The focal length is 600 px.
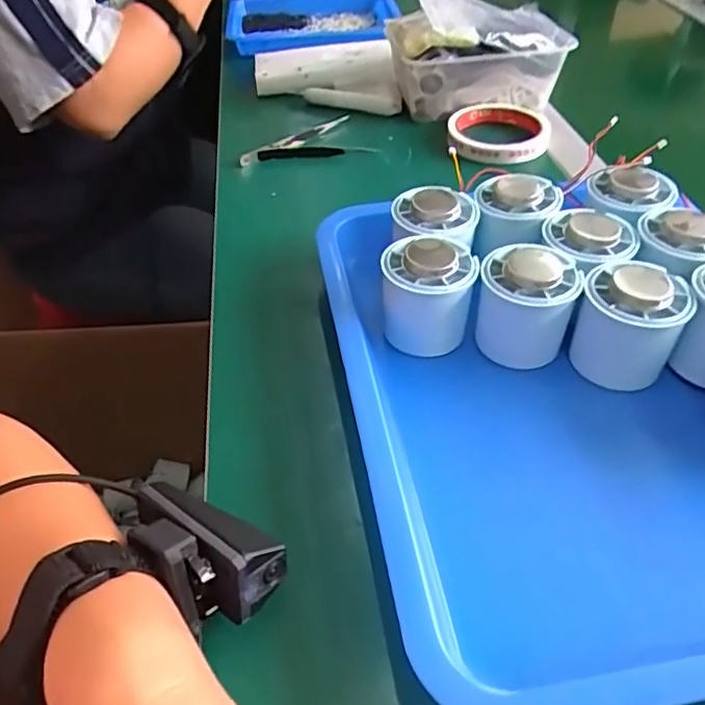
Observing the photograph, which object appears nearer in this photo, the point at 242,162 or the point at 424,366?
the point at 424,366

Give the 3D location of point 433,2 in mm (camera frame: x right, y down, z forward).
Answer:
(74, -323, 549)

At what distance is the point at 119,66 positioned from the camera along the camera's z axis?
0.602 m

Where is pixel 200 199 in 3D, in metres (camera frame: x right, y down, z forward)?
(-0.239, -0.240, 0.932)

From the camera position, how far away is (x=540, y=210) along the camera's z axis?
1.215ft

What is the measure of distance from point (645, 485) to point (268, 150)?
40.5cm

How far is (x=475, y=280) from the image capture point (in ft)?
1.091

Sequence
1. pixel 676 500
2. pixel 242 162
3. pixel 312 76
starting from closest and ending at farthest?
pixel 676 500, pixel 242 162, pixel 312 76

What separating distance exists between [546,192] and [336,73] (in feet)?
1.125

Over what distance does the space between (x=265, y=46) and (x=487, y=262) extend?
0.511 m

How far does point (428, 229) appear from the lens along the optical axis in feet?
1.189

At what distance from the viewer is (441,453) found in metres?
0.379

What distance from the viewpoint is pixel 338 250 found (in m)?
0.407

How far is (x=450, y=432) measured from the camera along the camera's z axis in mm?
376

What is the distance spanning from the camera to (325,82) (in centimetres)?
63.2

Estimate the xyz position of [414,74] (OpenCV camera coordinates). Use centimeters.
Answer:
(5.7, -25.8, 55.2)

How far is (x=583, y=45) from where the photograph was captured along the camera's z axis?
3.921 ft

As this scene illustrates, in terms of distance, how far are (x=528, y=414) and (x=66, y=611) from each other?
0.262m

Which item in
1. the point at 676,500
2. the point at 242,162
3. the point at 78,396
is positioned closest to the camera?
the point at 676,500

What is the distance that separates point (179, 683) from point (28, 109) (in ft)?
1.894

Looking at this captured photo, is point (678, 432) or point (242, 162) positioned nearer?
point (678, 432)

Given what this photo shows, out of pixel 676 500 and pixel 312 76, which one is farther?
pixel 312 76
